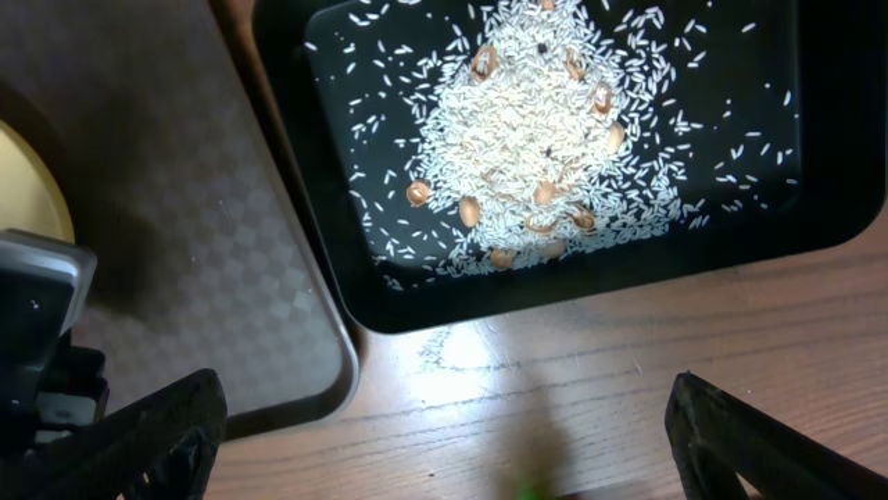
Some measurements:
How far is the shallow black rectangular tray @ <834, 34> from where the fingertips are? About 257mm.
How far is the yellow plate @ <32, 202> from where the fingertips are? About 319mm.
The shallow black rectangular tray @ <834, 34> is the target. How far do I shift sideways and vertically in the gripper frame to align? Right 185mm, then up 75mm.
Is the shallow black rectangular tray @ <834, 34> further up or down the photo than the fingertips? Up.
